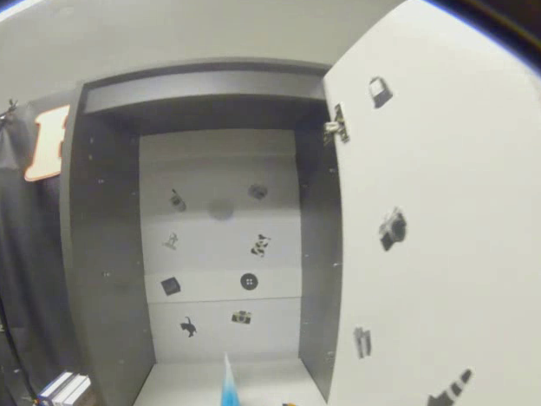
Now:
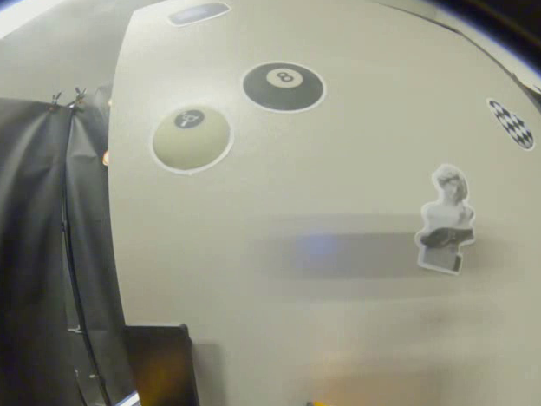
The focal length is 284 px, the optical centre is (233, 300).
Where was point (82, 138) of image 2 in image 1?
[7, 150]
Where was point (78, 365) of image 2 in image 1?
[2, 364]
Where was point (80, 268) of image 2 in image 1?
[1, 272]
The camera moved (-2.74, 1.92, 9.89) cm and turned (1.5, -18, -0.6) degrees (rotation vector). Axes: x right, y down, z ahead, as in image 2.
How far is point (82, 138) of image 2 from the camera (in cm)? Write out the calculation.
Match in image 1: (7, 150)
Lens distortion: too large to triangulate
Estimated depth: about 58.6 cm
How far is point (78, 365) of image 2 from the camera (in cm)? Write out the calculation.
Match in image 1: (2, 364)
Lens distortion: too large to triangulate
Estimated depth: about 73.2 cm
